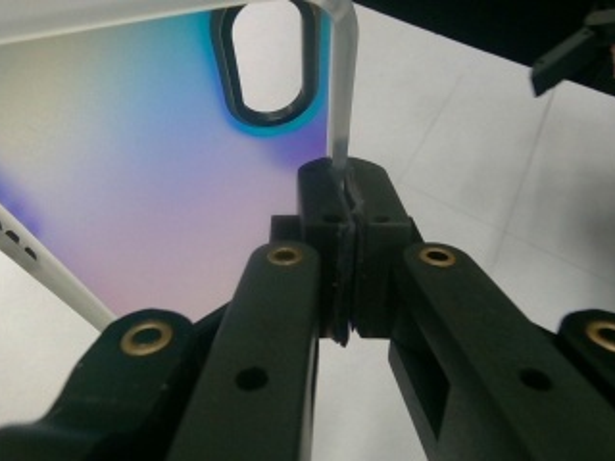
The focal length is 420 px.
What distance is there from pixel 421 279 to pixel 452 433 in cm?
2.5

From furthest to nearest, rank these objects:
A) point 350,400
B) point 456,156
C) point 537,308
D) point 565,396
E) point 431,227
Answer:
point 456,156
point 431,227
point 537,308
point 350,400
point 565,396

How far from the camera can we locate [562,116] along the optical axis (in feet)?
1.388

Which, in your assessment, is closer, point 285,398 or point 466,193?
point 285,398

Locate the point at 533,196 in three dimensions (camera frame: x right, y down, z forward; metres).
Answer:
(0.192, -0.029, 0.352)

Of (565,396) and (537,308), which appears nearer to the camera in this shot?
(565,396)

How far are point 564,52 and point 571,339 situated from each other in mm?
262

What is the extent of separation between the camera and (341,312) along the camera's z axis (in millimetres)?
94

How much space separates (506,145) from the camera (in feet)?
1.273

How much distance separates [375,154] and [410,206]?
0.061 metres

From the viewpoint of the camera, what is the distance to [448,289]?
7.1 centimetres

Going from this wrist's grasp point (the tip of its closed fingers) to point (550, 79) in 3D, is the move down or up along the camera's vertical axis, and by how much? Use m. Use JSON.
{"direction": "up", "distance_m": 0.094}

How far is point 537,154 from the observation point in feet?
1.260

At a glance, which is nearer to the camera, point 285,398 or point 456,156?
point 285,398

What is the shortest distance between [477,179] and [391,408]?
21.1cm

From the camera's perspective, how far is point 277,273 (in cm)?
7.6

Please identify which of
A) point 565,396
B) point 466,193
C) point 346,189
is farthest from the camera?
point 466,193

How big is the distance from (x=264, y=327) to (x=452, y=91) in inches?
16.78

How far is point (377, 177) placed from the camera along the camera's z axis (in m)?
0.110

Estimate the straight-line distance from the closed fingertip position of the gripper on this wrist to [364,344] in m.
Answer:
0.176

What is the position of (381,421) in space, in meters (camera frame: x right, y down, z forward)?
(0.042, 0.109, 0.237)

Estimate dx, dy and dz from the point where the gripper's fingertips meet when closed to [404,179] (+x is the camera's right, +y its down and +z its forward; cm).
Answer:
(7.6, -3.8, 24.2)

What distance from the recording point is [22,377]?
23.3cm

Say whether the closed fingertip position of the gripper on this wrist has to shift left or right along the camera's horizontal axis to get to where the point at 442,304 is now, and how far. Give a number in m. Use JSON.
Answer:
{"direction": "right", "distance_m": 0.017}

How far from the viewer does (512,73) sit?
1.502 ft

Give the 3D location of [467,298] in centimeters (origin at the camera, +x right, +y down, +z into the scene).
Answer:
(2.6, 1.1, 6.8)

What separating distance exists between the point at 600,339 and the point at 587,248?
317mm
